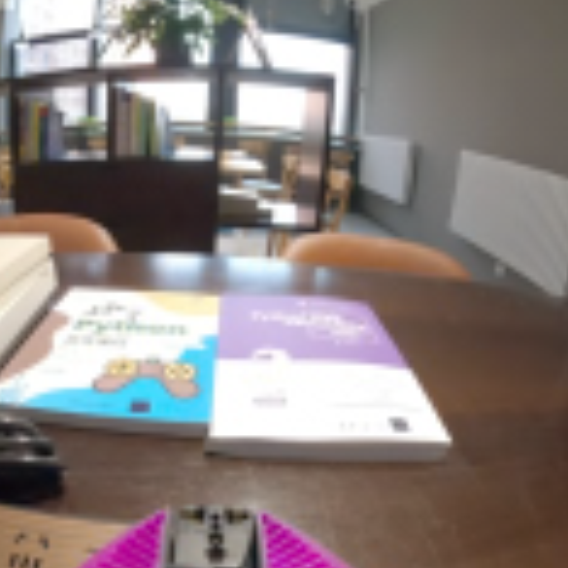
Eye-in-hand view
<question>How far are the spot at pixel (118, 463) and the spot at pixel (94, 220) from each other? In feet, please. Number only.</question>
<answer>4.4</answer>
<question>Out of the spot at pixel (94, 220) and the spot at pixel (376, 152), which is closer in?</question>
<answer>spot at pixel (94, 220)</answer>
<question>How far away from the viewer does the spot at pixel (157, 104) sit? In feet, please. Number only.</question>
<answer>4.6</answer>
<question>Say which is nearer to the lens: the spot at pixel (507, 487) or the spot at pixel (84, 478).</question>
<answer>spot at pixel (84, 478)</answer>
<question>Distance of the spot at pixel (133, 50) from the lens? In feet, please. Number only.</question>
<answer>5.0</answer>
